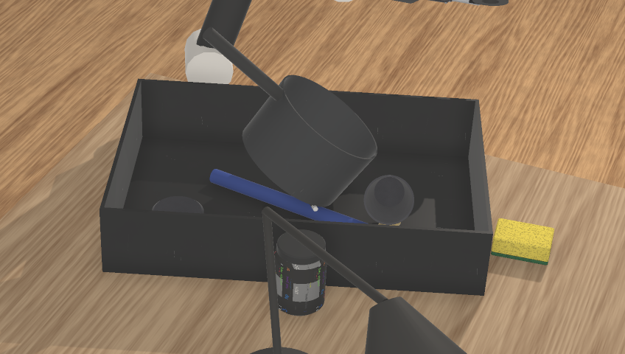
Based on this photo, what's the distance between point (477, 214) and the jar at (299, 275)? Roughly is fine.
0.4 m.
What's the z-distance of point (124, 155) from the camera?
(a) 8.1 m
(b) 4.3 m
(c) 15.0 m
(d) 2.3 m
d
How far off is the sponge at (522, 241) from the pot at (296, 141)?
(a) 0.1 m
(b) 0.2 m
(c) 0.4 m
c
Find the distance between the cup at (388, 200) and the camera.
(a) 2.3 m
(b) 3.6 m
a
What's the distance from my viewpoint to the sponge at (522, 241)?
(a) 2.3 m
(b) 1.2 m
a
